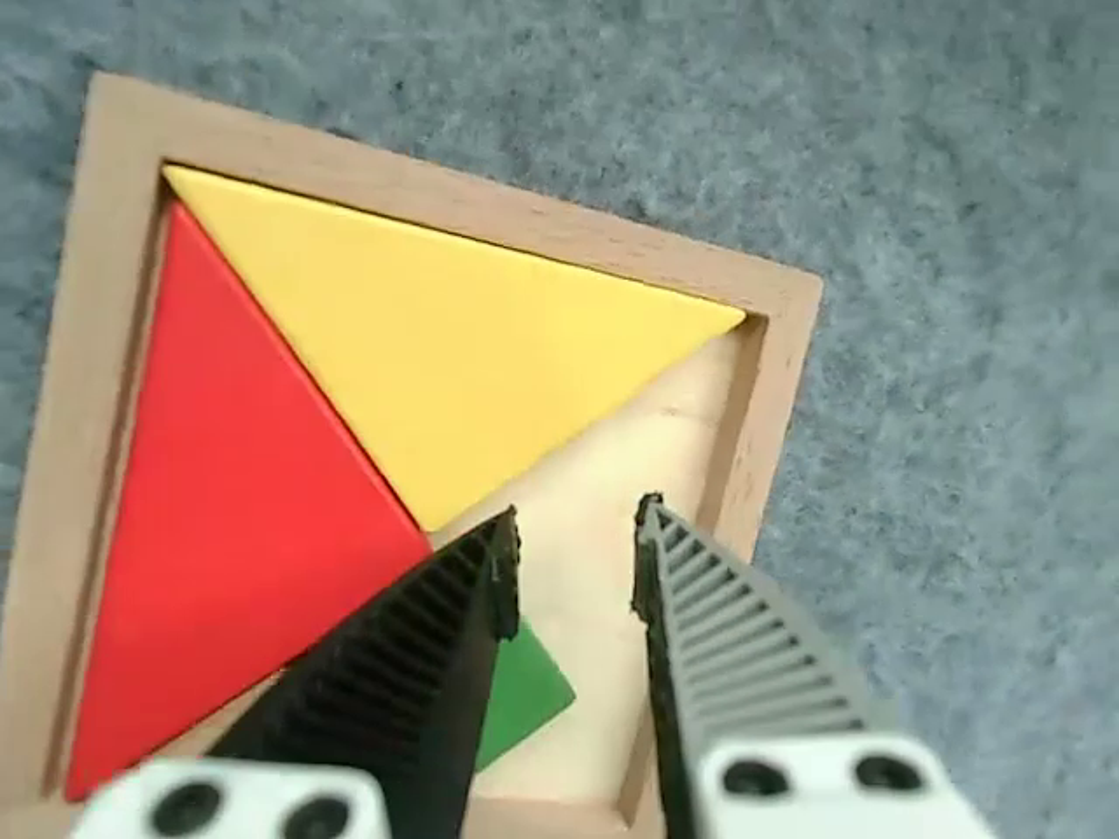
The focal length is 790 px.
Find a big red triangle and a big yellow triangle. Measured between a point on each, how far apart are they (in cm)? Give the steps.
Big red triangle: at (210, 507), depth ~ 12.2 cm
Big yellow triangle: at (457, 348), depth ~ 13.0 cm
Gap across the image ~ 4.5 cm
Depth gap = 13.0 - 12.2 = 0.8 cm
Straight-line distance = sqrt(gap across the image**2 + depth gap**2) = sqrt(4.5**2 + 0.8**2) = 4.6 cm
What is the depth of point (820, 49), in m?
0.151
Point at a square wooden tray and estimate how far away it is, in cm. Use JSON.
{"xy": [778, 378], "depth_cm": 14.8}
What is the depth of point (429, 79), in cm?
13.2
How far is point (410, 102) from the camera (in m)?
0.131
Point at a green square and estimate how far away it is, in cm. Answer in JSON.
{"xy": [525, 693], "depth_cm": 14.1}
